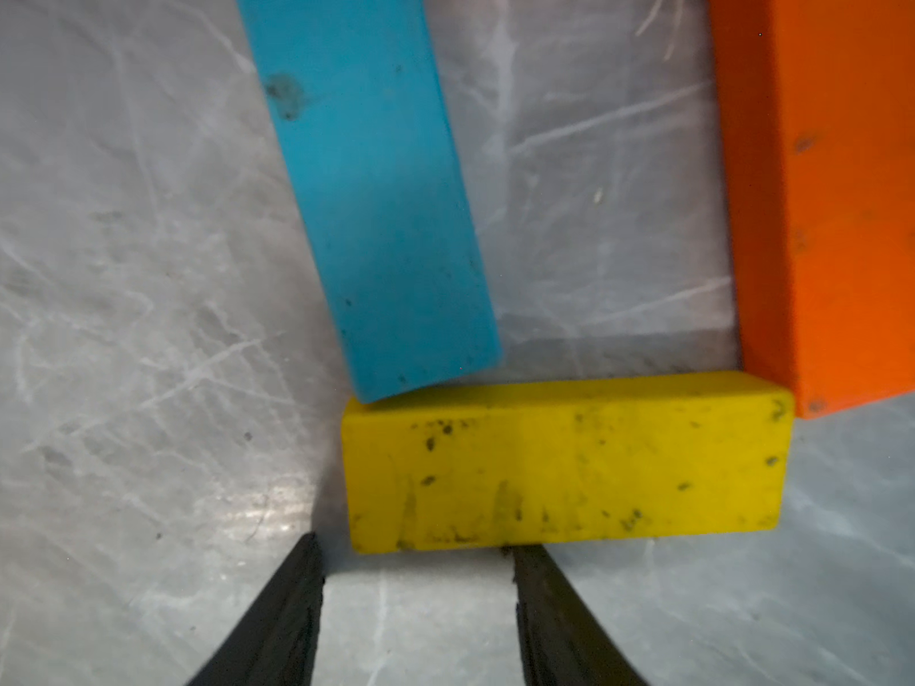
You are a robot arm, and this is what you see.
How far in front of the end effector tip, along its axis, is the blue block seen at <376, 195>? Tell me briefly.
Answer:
Approximately 0.008 metres.
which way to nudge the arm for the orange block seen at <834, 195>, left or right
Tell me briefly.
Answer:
For the orange block seen at <834, 195>, it's right.
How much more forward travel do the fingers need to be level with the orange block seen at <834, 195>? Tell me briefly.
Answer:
The orange block seen at <834, 195>: 0.012 metres.
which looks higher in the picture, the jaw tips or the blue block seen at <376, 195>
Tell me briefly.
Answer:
In the picture, the blue block seen at <376, 195> appears higher than the jaw tips.
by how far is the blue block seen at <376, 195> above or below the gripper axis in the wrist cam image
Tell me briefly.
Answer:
Should be 0.078 metres up.
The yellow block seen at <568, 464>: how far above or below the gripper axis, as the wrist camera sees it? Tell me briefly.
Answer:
Approximately 0.031 metres up.
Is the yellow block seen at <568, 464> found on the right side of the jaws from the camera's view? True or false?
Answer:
True
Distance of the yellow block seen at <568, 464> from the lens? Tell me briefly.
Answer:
About 0.078 metres from the camera.
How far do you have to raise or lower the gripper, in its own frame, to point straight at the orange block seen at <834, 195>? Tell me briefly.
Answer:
It's 0.078 metres up.
